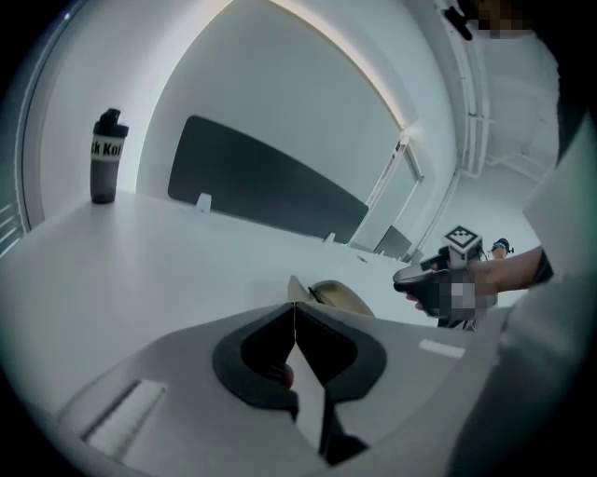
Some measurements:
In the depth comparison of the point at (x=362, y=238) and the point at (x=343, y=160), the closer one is the point at (x=343, y=160).
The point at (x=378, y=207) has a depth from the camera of 112.1 centimeters.
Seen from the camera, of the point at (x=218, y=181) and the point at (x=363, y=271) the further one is the point at (x=363, y=271).
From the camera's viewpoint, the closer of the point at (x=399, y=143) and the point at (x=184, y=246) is the point at (x=184, y=246).
